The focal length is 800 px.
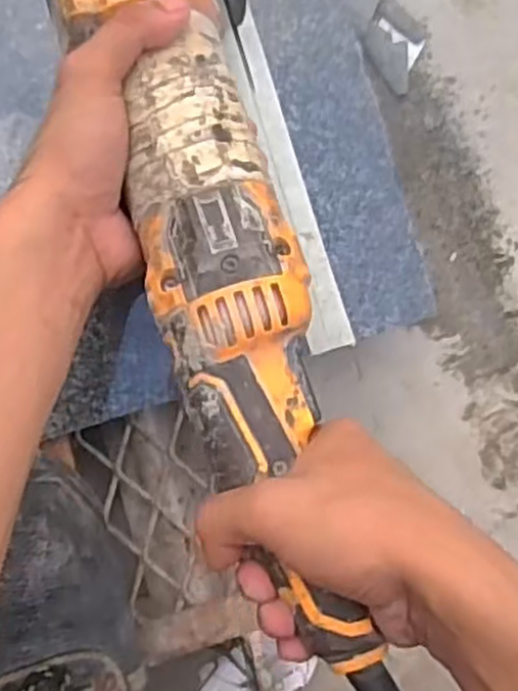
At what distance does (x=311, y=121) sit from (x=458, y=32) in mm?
148

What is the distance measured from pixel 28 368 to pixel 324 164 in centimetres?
20.2

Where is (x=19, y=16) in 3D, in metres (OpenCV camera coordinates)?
(-0.121, -0.167, 0.410)

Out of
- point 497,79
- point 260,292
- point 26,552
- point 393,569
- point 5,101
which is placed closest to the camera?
point 393,569

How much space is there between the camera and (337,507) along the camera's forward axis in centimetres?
28.0

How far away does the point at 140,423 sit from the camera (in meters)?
0.448

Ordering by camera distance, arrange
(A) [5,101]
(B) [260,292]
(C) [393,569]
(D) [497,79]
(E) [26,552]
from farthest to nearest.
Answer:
1. (D) [497,79]
2. (A) [5,101]
3. (E) [26,552]
4. (B) [260,292]
5. (C) [393,569]

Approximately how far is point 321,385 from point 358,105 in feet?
0.556

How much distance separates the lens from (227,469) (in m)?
0.316

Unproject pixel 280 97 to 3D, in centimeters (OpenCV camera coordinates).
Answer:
(1.2, -13.2, 42.1)

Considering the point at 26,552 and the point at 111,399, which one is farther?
the point at 111,399

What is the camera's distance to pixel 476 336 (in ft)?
1.632

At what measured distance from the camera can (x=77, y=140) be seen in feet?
1.037

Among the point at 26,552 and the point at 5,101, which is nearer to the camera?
the point at 26,552

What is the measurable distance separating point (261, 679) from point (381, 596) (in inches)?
7.35

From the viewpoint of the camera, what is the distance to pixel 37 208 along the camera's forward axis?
1.014ft

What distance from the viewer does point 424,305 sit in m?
0.429

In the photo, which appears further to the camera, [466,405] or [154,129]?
[466,405]

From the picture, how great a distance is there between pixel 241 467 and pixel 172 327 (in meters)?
0.063

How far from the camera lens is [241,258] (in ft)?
1.035

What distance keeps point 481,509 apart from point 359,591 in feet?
0.803

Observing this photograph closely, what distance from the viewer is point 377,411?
0.498 m

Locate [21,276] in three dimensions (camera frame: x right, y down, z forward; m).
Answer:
(-0.087, -0.026, 0.302)
